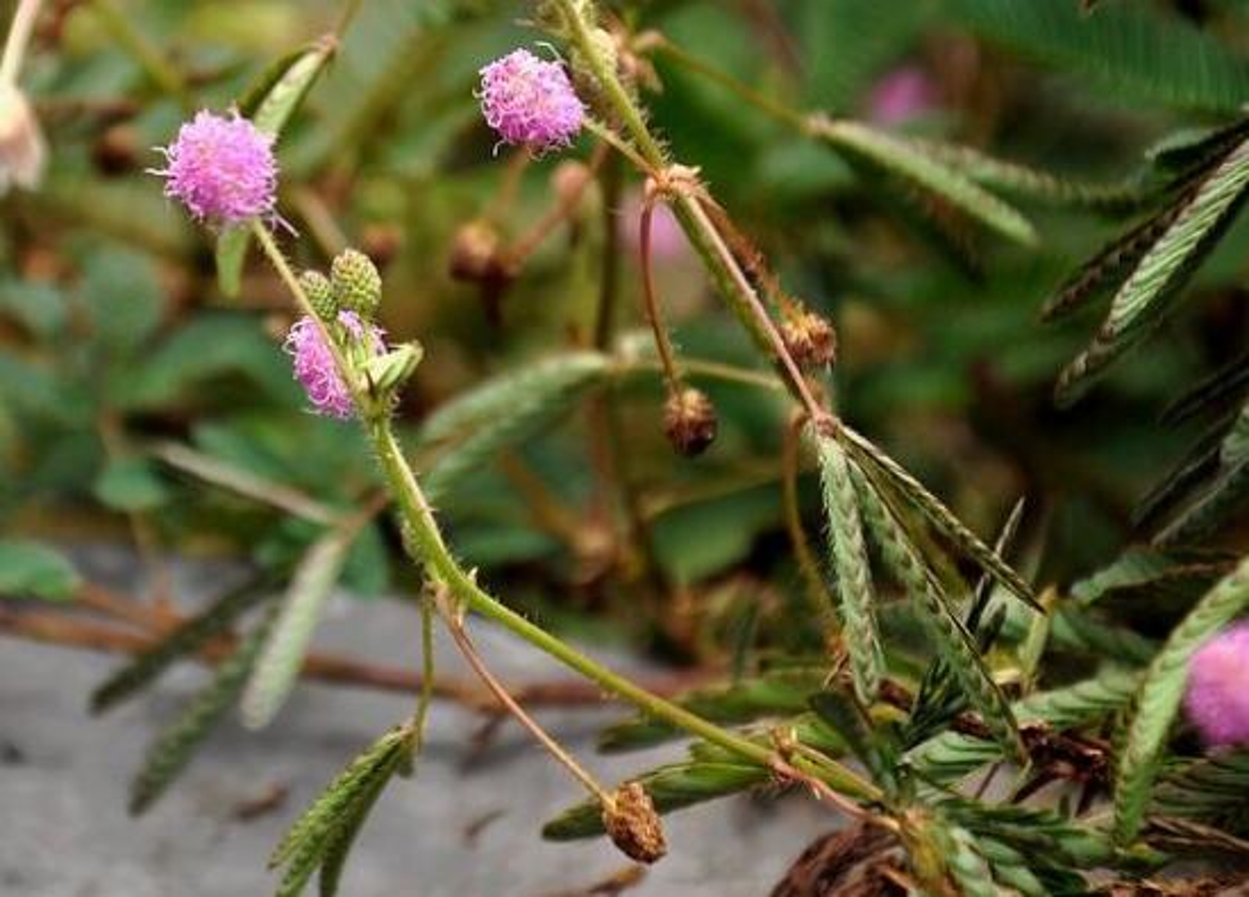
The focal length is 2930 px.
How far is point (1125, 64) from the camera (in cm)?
40.0
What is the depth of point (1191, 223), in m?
0.323
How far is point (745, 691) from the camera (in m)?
0.361
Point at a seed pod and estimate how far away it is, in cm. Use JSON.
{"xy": [634, 825], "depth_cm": 31.1}
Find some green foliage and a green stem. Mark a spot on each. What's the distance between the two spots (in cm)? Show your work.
Green foliage: pixel (850, 568), depth ≈ 31.0 cm
Green stem: pixel (503, 614), depth ≈ 31.1 cm
Gap across the image ≈ 3.7 cm
Depth gap = 31.1 − 31.0 = 0.1 cm
Distance = √(gap across the image² + depth gap²) = √(3.7² + 0.1²) = 3.7 cm
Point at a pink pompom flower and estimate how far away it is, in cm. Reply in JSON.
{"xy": [221, 169], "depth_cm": 30.7}
